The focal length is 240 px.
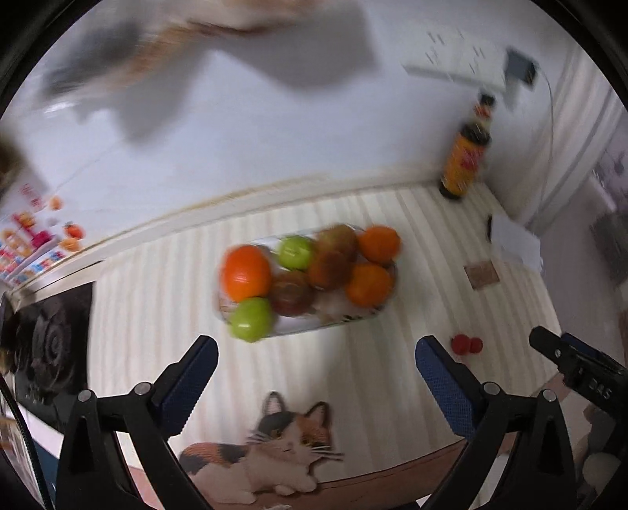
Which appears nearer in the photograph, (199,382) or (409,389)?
(199,382)

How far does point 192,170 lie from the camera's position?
34.4 centimetres

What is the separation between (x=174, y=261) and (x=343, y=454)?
43.7cm

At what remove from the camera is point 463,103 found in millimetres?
298

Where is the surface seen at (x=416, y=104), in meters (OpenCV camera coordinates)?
(0.166, -0.268, 0.306)

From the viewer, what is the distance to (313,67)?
0.778ft

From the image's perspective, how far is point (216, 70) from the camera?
0.685 feet

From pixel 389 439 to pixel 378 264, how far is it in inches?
9.96

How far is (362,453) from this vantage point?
0.825 ft

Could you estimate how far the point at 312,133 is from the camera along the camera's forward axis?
0.340 metres

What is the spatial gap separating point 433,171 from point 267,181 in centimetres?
34.1

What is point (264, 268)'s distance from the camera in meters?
0.321

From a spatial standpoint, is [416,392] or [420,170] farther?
[420,170]

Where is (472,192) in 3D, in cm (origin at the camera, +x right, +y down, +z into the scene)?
(36.8, -17.5, 46.0)

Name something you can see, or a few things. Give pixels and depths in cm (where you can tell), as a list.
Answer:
- small brown square (481, 275): 36.4 cm
- dark sauce bottle (464, 157): 34.6 cm
- oval plate (337, 319): 32.7 cm
- dark stove (51, 340)

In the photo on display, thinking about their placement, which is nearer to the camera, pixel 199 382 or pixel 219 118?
pixel 199 382

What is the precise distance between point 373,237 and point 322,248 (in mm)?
73

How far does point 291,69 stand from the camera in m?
0.235
